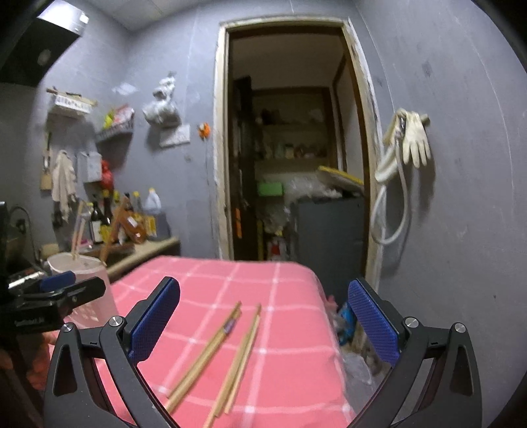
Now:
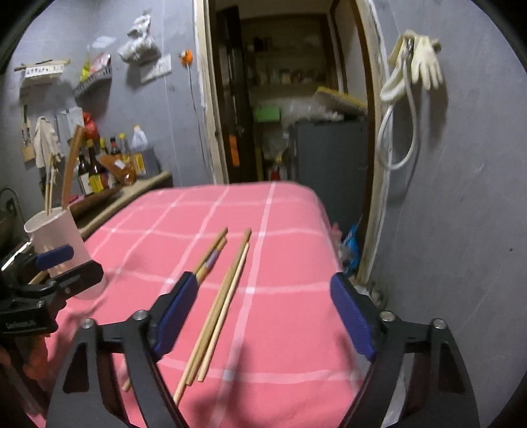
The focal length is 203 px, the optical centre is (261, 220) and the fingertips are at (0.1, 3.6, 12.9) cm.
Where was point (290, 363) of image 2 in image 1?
[296, 400]
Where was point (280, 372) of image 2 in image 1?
[290, 406]
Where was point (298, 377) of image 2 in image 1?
[304, 408]
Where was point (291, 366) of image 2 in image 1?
[298, 402]
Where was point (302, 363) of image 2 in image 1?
[306, 399]
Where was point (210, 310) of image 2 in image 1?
[231, 364]
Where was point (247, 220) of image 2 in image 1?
[257, 296]
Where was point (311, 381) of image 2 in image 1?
[313, 411]
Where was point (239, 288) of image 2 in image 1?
[254, 349]
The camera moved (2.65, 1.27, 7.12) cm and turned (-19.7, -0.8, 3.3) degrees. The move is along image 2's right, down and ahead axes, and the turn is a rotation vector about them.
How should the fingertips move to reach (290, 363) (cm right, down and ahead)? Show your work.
Same point in image 1: (296, 400)
Lens distortion: too large to triangulate
Depth ≈ 13.2 cm
Right of the camera ≈ 2.3 cm
Down from the camera ≈ 11.5 cm
Offset = (right, down, depth) − fingertips = (2.3, 11.5, 13.2) − (0.1, 3.6, 12.9) = (2.2, 7.9, 0.3) cm
Between the fingers? no
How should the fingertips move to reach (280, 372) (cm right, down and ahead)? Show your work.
Same point in image 1: (290, 406)
Lens distortion: too large to triangulate
Depth ≈ 12.5 cm
Right of the camera ≈ 1.5 cm
Down from the camera ≈ 12.0 cm
Offset = (right, down, depth) − fingertips = (1.5, 12.0, 12.5) − (0.1, 3.6, 12.9) = (1.4, 8.4, -0.4) cm
Between the fingers? no
